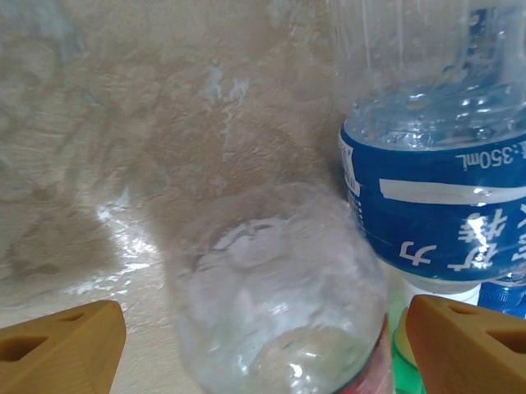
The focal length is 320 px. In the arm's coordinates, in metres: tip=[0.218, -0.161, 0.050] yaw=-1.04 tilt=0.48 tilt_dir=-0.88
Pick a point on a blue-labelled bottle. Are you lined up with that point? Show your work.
Blue-labelled bottle: at (431, 205)
Spot straight below the gripper: (226, 261)
Error right in the picture: about 0.043 m
Error up in the picture: about 0.032 m
Picture right, in the arm's axes = (cos(yaw), sin(yaw)) = (cos(-1.04), sin(-1.04)) = (0.506, -0.862)
Picture up, in the arm's axes = (-sin(yaw), cos(yaw)) = (0.862, 0.506)
Move = error right * picture right + error up * picture up = 0.043 * (0.506, -0.862) + 0.032 * (0.862, 0.506) = (0.049, -0.021) m
Goal = tip + move = (0.218, -0.161) + (0.049, -0.021) = (0.267, -0.182) m
Length of the move = sqrt(0.049^2 + (-0.021)^2) = 0.053 m
Lined up (within 0.02 m)? 0.053 >= 0.02, so no
